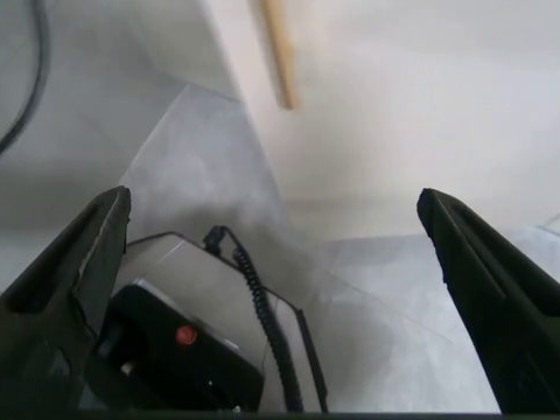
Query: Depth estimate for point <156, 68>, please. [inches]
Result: roughly 32.0 in
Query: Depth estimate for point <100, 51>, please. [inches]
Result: roughly 27.0 in
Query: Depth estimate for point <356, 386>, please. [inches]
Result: roughly 27.1 in
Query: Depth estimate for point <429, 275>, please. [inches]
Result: roughly 27.8 in
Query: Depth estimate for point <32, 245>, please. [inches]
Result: roughly 31.7 in
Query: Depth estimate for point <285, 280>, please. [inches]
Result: roughly 30.3 in
